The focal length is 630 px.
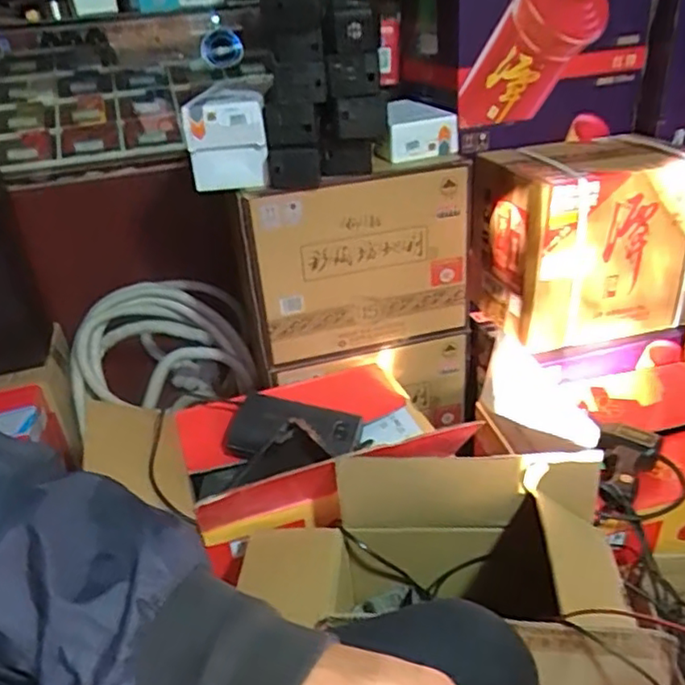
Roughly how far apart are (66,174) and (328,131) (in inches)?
23.69

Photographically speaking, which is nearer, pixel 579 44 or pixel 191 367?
pixel 579 44

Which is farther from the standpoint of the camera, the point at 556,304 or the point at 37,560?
the point at 556,304

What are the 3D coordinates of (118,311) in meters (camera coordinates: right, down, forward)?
(-0.467, -0.065, 1.310)

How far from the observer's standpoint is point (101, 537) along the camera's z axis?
29.5 cm

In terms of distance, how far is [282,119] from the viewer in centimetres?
91.4

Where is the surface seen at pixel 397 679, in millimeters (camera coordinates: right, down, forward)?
(23, 141, 263)

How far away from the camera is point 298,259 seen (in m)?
1.00

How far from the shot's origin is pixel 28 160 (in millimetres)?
1201

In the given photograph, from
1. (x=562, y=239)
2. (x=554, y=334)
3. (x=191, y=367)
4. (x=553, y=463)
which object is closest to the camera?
(x=553, y=463)

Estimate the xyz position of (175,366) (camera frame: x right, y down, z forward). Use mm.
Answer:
(-385, 55, 1448)

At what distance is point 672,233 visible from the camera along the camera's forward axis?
1.00 metres

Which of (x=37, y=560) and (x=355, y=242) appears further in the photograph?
(x=355, y=242)

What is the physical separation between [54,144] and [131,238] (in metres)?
0.25

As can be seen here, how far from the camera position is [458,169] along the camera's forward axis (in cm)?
101.2

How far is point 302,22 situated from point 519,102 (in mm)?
418

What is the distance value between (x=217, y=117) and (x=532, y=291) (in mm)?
559

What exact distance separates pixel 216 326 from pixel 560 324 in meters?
0.71

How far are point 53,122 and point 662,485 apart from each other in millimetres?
1264

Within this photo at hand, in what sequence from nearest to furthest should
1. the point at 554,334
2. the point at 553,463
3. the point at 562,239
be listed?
the point at 553,463 < the point at 562,239 < the point at 554,334

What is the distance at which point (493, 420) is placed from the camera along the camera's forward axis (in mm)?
927

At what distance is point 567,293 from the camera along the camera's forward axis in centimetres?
103.3

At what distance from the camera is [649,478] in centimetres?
86.0
